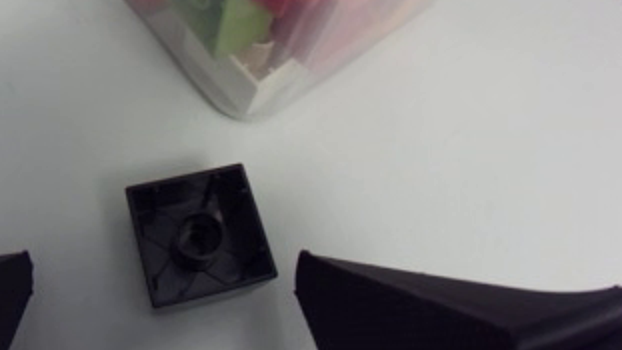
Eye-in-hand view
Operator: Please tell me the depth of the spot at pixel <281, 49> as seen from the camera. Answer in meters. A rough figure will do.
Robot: roughly 0.11 m
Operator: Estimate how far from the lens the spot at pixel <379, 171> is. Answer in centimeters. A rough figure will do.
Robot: roughly 16 cm
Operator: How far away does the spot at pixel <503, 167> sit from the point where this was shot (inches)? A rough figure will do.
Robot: roughly 7 in
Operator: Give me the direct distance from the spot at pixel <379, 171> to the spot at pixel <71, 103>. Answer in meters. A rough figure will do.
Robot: roughly 0.11 m
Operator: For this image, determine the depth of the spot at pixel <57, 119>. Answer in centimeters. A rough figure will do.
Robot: roughly 13 cm
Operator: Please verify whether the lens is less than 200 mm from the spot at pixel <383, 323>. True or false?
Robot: true
